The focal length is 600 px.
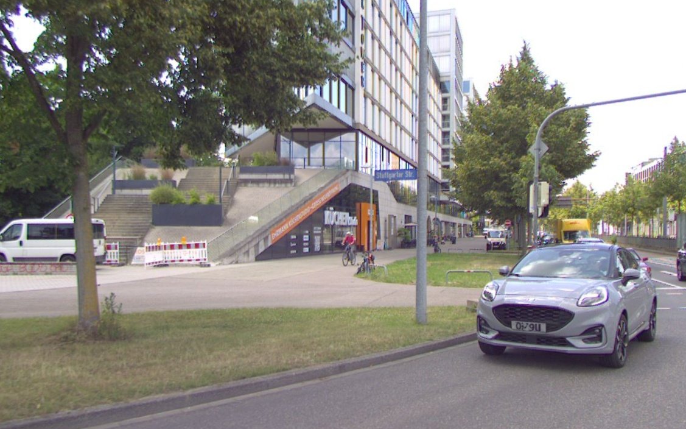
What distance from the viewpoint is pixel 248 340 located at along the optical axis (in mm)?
9042

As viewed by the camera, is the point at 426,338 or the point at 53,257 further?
the point at 53,257

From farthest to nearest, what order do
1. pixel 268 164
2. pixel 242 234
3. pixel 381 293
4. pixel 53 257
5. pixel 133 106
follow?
1. pixel 268 164
2. pixel 242 234
3. pixel 53 257
4. pixel 381 293
5. pixel 133 106

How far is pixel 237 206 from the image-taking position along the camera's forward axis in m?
37.4

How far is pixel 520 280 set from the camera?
8238mm

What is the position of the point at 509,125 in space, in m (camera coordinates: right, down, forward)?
(8.69, -4.44, 32.54)

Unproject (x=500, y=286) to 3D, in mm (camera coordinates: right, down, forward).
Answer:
(2153, 955, 8479)

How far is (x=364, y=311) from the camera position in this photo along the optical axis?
42.8ft

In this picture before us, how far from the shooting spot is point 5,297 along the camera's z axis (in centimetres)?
1453

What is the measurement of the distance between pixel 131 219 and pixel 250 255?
24.7ft

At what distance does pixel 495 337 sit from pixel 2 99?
8.44 metres

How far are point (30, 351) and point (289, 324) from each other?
14.8 ft

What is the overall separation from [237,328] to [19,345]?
3.58 meters

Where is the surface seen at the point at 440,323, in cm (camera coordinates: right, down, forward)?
(172, 187, 1085)

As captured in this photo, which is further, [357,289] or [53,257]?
[53,257]

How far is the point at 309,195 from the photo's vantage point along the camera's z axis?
40121 mm

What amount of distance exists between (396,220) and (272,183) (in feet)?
87.9

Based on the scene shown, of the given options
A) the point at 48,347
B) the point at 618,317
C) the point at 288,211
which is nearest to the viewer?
the point at 618,317

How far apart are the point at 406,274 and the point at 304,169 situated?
25.5m

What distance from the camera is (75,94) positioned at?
7838 mm

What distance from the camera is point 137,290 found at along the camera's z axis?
16.6 meters

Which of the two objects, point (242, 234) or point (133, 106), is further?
point (242, 234)

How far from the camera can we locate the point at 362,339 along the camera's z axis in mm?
8904
